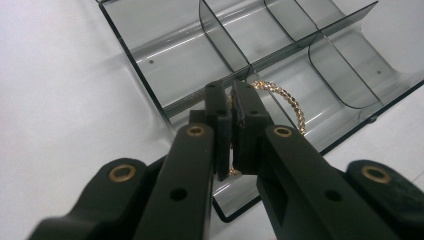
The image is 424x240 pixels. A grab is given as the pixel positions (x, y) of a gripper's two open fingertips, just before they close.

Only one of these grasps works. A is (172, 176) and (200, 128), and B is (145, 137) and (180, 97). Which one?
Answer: B

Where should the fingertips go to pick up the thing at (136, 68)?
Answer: [[124, 95], [163, 76]]

